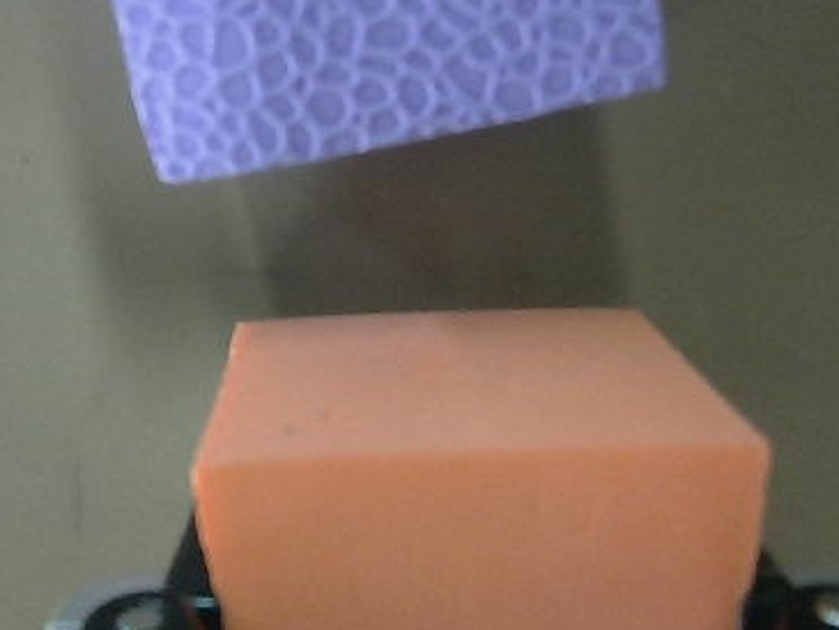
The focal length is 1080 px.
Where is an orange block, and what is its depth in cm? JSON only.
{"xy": [481, 523], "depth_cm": 11.7}
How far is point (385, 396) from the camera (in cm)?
13.2
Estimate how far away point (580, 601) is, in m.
0.12
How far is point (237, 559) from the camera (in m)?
0.12
